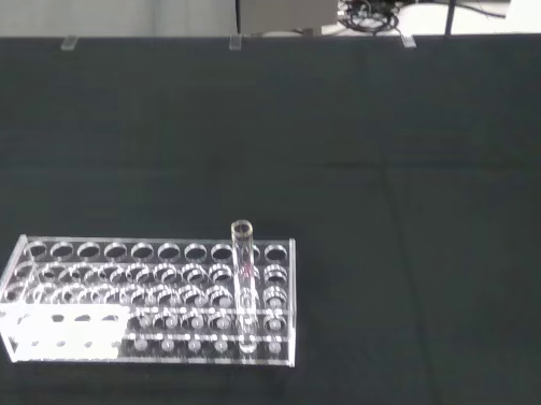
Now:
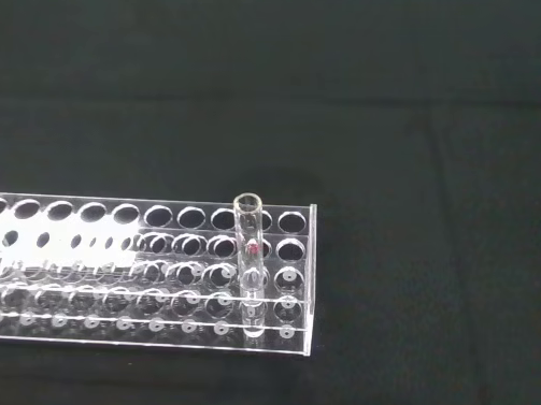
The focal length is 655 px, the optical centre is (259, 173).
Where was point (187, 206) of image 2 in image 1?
[192, 244]
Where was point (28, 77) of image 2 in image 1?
[51, 152]
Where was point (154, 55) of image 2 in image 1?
[156, 132]
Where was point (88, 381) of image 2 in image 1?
[114, 389]
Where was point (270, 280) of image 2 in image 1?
[260, 301]
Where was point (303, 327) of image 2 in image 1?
[288, 337]
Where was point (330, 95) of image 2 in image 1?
[305, 161]
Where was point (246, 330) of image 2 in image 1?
[242, 345]
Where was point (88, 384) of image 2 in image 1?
[114, 391]
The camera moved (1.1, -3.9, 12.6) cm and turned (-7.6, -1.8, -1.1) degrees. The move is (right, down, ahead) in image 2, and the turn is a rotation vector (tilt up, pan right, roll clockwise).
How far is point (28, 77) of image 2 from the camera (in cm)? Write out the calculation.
In image 1: (51, 152)
Lens distortion: small
Without the rotation = (51, 152) rotated by (7.6, 1.8, 1.1) degrees = (72, 61)
Shift in x = 72 - 28 = 44 px
Pixels from centre = 72 - 259 = -187 px
Depth = (focal length * move right - pixels from centre * move ahead) / shift = (655 * 1.1 - (-187) * 12.6) / 44 = (720.5 - (-2356.2)) / 44 = 3076.7 / 44 = 69.9 cm
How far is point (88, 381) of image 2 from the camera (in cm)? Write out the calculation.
In image 1: (114, 389)
Lens distortion: small
Without the rotation = (114, 389) rotated by (7.6, 1.8, 1.1) degrees = (137, 293)
Shift in y = 293 - 381 = -88 px
Pixels from centre = 293 - 173 = 120 px
Depth = (focal length * move down - pixels from centre * move ahead) / shift = (655 * (-3.9) - 120 * 12.6) / (-88) = (-2554.5 - 1512) / (-88) = -4066.5 / (-88) = 46.2 cm
